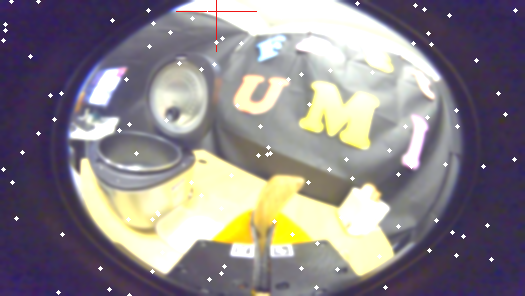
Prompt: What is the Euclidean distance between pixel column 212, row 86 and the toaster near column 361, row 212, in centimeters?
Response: Approximately 59.0 cm.

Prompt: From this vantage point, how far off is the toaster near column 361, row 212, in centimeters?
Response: It's about 34.0 cm away.

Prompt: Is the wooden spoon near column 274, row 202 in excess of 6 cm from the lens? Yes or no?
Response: yes

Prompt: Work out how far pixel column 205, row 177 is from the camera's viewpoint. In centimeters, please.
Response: That's 51.2 cm.

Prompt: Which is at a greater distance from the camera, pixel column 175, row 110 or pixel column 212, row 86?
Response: Pixel column 175, row 110, I'd say.

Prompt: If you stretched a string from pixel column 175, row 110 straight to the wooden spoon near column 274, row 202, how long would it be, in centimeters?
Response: I get 34.9 cm.

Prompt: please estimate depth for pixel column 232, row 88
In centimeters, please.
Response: Somewhere near 86.7 cm.

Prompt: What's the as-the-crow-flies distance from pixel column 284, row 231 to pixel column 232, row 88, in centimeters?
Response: Around 104.9 cm, point to point.

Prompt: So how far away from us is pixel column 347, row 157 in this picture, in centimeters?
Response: Around 53.1 cm.

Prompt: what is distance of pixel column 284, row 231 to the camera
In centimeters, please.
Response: About 9.6 cm.

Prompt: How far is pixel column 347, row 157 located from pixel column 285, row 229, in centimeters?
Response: It's about 57.7 cm.

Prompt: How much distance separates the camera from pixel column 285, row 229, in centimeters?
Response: 9.9 cm or so.

